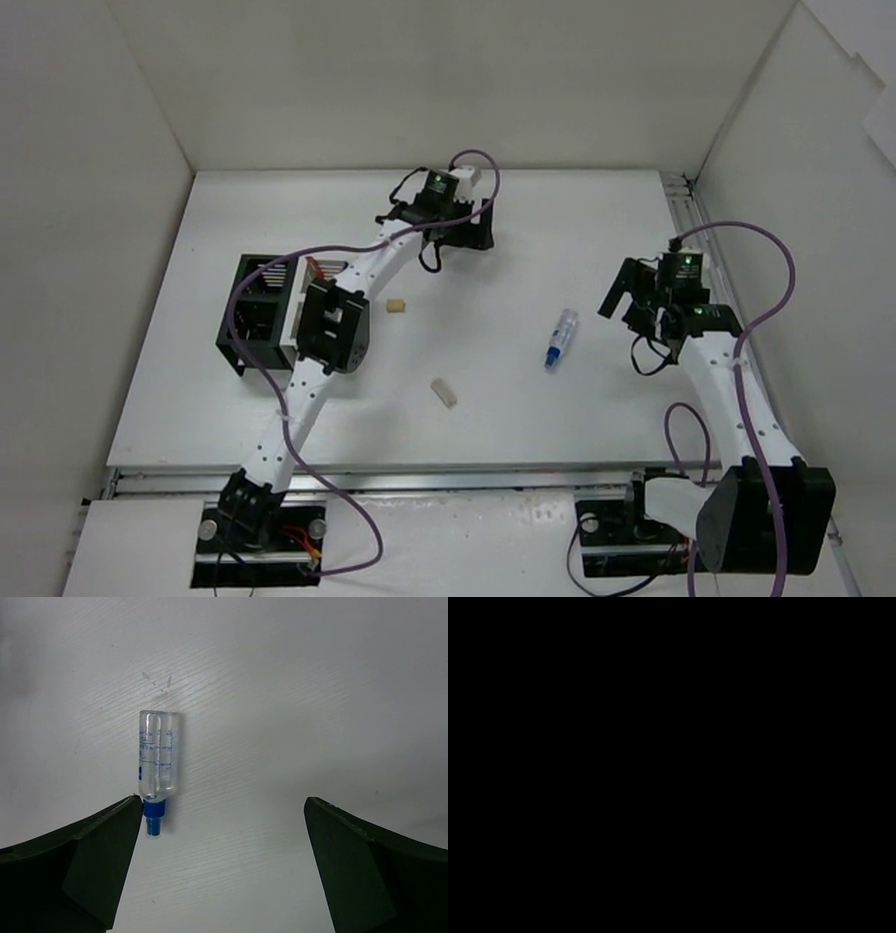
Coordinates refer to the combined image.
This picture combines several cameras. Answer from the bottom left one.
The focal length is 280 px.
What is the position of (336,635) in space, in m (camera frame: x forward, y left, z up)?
(0.233, -0.098, 0.109)

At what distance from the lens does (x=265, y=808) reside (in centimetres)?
27.3

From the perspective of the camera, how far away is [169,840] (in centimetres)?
30.5

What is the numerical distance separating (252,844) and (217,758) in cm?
9.5

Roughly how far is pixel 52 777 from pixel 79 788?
0.039 m

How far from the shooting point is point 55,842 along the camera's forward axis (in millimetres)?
84

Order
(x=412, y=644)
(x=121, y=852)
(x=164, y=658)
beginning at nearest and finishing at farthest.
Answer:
(x=121, y=852), (x=412, y=644), (x=164, y=658)

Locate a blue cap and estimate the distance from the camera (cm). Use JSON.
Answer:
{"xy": [154, 809], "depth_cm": 27.6}

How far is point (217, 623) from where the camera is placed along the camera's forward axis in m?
0.255

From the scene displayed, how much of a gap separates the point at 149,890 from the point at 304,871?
0.179m

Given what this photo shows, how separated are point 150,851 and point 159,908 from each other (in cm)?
7.3

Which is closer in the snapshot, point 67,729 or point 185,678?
point 185,678

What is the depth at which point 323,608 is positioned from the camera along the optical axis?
232 millimetres

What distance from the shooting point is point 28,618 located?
30.0 cm

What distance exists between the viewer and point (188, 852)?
0.989ft

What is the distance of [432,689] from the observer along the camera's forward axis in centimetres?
22.3

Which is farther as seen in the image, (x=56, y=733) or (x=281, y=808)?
(x=56, y=733)

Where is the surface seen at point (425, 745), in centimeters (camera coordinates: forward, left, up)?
(23.1, -17.3, 1.5)
